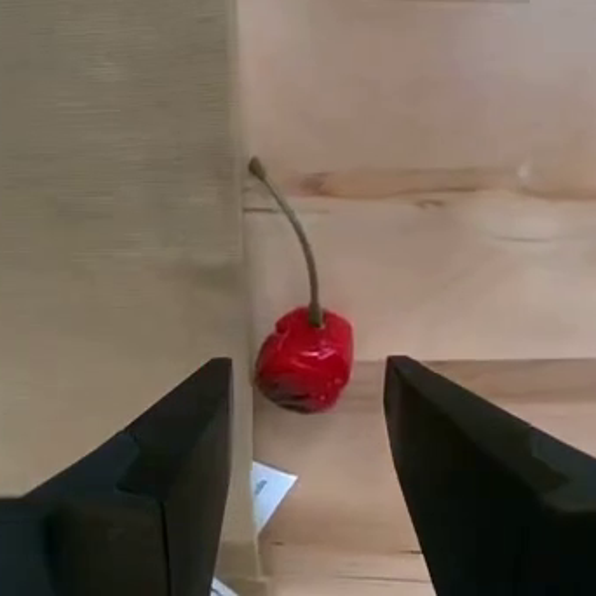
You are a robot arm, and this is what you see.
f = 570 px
What is the distance that the fingertips are from the thin curved stem located at (258, 171) in cm?
Answer:
4.2
